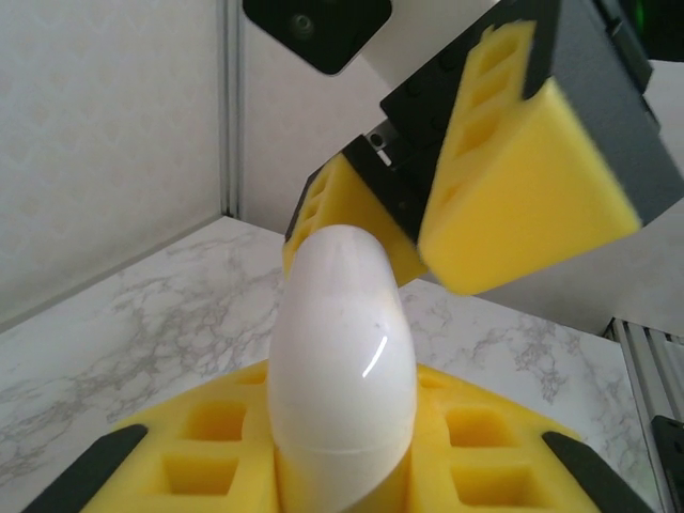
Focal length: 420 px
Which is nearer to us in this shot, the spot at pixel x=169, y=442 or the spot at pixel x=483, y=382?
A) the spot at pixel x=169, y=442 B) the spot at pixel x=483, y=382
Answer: A)
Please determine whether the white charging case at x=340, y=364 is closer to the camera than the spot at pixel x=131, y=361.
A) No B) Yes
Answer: B)
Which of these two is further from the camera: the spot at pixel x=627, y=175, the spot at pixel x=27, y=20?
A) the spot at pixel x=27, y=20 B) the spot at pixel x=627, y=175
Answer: A)
